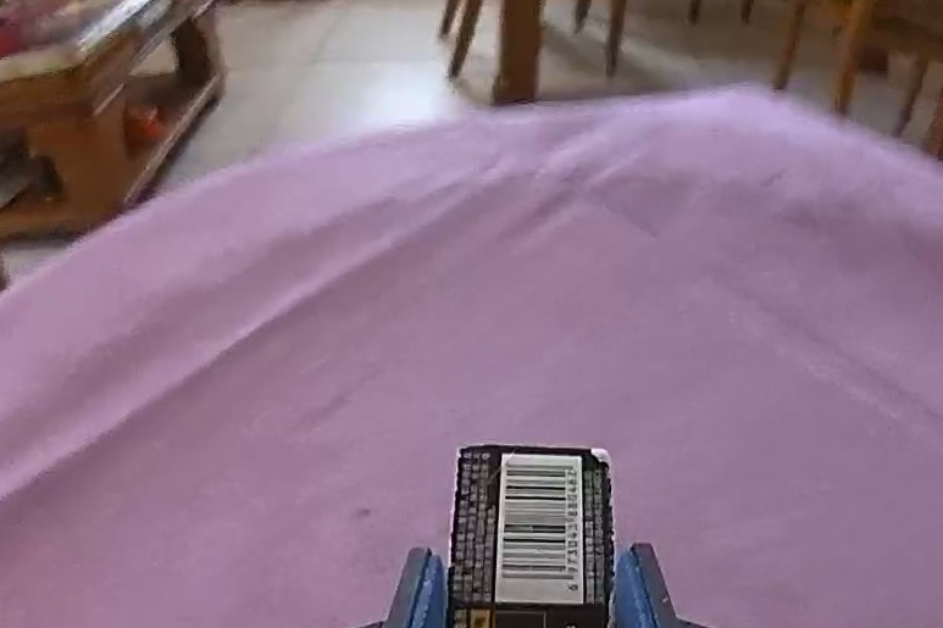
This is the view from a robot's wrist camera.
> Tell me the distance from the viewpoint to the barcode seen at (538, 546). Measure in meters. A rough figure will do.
Its depth is about 0.12 meters.
